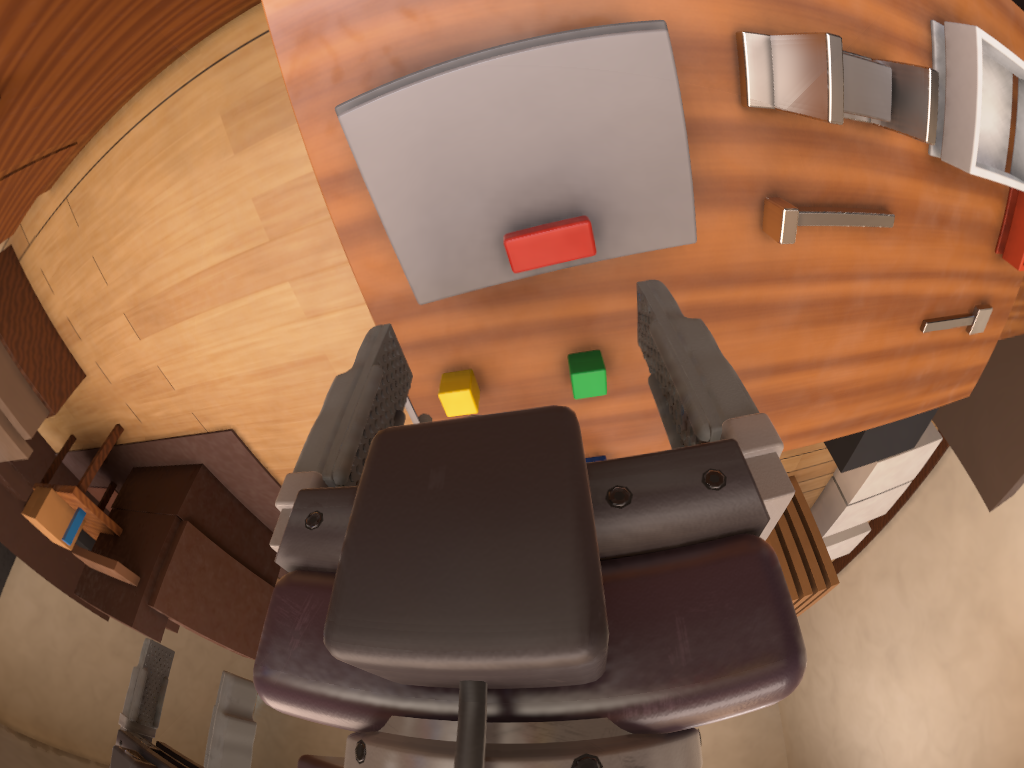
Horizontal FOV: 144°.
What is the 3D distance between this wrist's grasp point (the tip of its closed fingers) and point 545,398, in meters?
0.187

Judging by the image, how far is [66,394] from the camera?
3.775 feet

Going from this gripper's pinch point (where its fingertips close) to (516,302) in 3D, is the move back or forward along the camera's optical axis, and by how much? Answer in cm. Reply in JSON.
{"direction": "forward", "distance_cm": 12.2}

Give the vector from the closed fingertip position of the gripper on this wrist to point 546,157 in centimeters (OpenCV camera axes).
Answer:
(1.3, -7.9, 0.2)

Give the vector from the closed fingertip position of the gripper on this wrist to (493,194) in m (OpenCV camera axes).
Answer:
(-0.010, -0.065, 0.014)

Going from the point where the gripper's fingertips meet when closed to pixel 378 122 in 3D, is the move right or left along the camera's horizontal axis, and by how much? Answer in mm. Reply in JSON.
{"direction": "left", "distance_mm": 60}

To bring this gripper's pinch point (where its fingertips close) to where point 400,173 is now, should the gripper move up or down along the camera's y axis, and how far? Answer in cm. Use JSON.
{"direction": "up", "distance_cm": 7.5}

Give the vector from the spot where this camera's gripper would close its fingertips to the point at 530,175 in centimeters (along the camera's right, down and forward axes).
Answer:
(0.6, -7.2, 0.8)

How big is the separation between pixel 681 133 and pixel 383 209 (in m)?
0.143

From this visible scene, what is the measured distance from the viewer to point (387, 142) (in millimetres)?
152

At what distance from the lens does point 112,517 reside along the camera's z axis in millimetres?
1468

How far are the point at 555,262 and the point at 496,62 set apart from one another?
0.309ft

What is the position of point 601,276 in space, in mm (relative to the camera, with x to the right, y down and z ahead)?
(61, -73, 265)

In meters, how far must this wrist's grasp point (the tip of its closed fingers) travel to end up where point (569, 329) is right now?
0.144

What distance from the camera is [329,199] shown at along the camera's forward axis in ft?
0.737

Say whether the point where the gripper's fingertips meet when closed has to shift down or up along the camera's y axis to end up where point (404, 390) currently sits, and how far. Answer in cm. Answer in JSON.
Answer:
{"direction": "down", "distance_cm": 2.3}

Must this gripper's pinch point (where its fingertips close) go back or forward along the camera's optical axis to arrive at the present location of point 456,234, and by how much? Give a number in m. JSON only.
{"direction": "forward", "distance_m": 0.026}

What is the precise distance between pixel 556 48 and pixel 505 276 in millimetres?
113

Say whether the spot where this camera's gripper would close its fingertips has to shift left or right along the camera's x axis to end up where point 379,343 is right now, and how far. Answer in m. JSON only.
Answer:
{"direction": "left", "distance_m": 0.050}

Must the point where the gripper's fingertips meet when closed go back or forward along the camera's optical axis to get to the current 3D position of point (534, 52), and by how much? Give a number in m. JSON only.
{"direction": "back", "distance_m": 0.030}
